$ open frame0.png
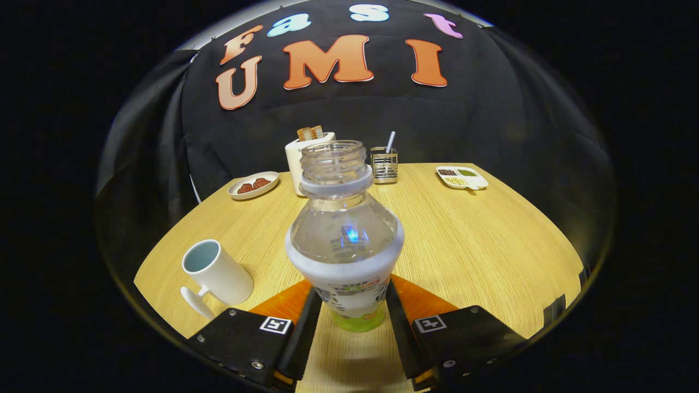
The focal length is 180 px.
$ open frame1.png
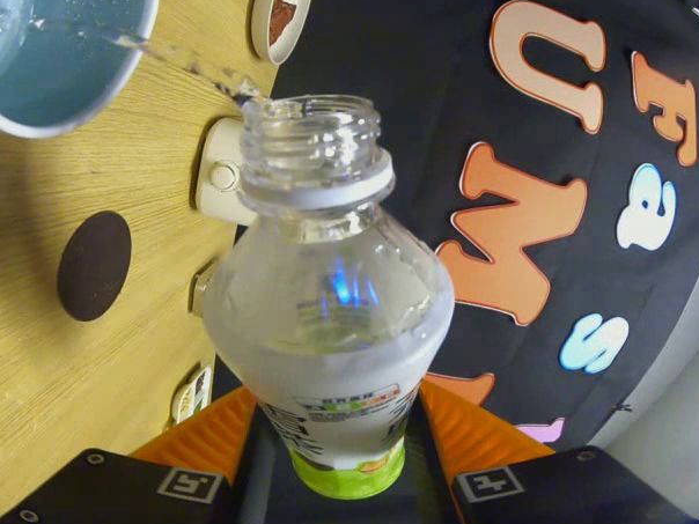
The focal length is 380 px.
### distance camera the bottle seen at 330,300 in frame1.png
8.0 centimeters.

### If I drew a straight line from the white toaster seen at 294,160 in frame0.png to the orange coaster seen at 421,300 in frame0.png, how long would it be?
40.9 centimeters.

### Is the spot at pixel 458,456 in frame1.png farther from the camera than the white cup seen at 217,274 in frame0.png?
Nope.

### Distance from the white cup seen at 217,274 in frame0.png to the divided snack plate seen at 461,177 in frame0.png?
59.4 centimeters.

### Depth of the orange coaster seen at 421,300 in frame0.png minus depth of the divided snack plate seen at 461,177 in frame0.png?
-35.4 centimeters.

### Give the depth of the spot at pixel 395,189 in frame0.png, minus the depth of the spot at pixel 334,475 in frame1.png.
31.7 centimeters.

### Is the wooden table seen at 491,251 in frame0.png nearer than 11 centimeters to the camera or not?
Nope.

